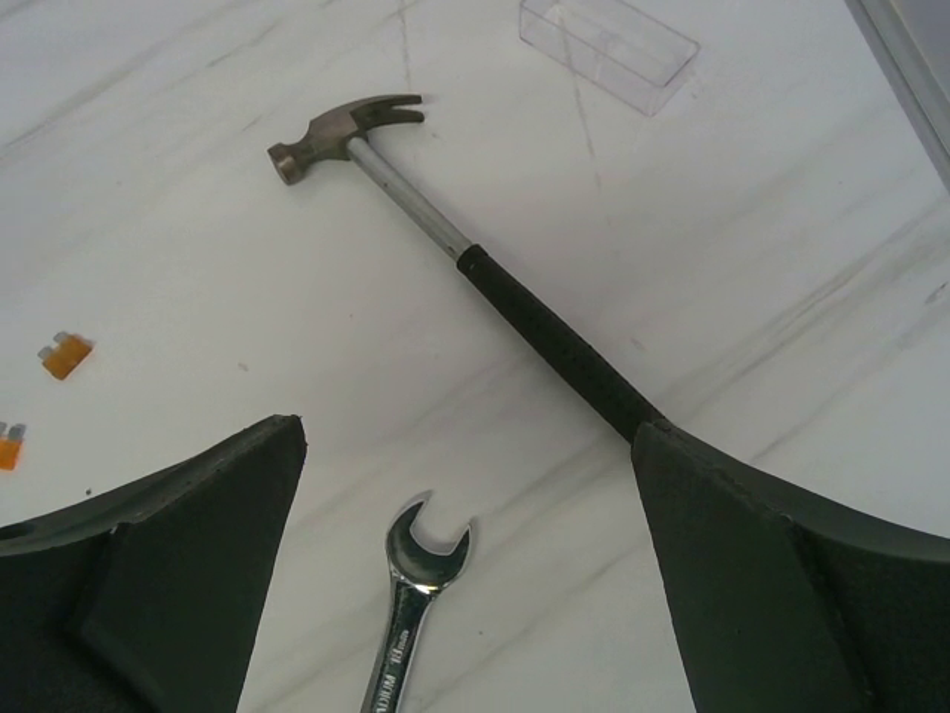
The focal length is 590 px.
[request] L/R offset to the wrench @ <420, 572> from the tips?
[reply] 1.7 cm to the left
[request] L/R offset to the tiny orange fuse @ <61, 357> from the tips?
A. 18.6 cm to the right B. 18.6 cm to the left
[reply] B
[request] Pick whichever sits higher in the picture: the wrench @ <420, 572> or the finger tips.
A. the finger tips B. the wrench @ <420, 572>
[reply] A
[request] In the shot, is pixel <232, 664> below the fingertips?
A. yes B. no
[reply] A
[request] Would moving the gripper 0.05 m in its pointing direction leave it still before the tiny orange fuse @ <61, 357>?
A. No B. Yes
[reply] B
